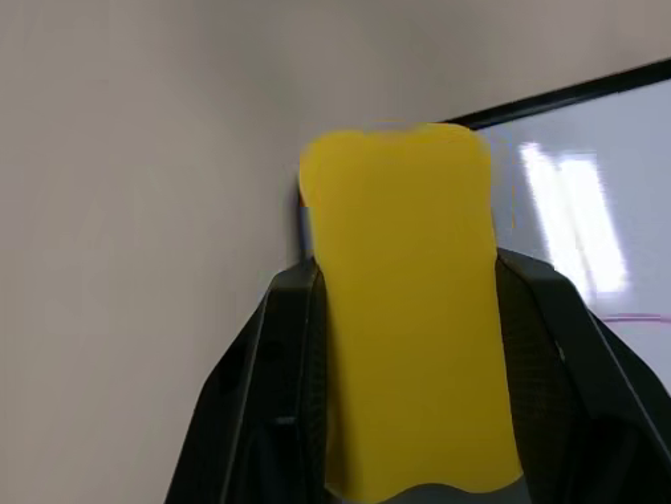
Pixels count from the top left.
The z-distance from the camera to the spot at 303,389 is 6.6cm.
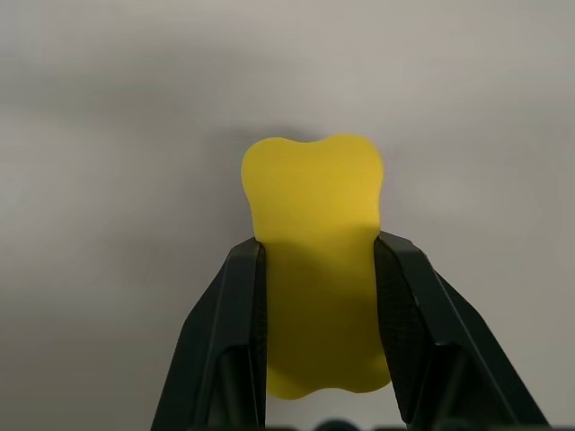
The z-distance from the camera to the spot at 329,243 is 8.7cm.
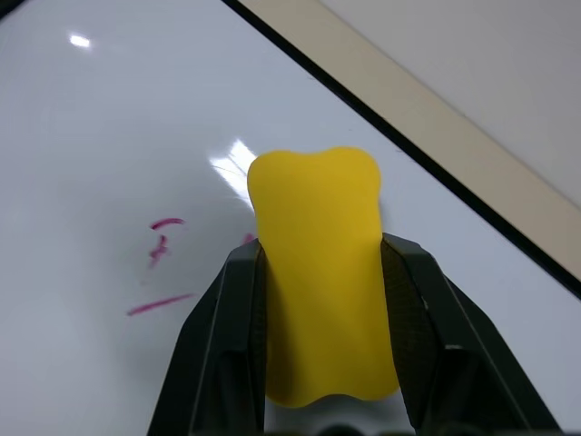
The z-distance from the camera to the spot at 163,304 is 11.6cm.
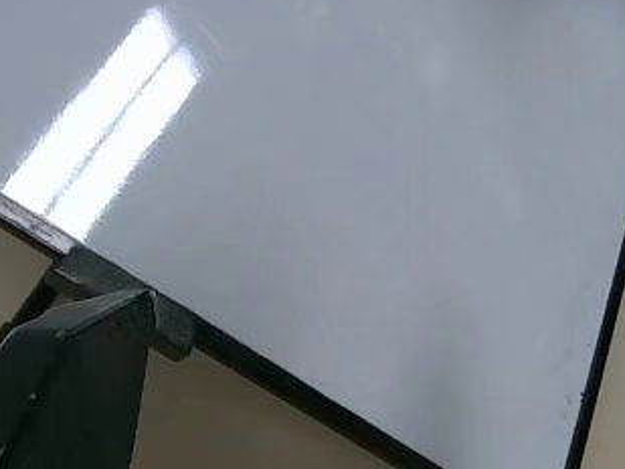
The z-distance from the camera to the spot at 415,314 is 19.1cm.
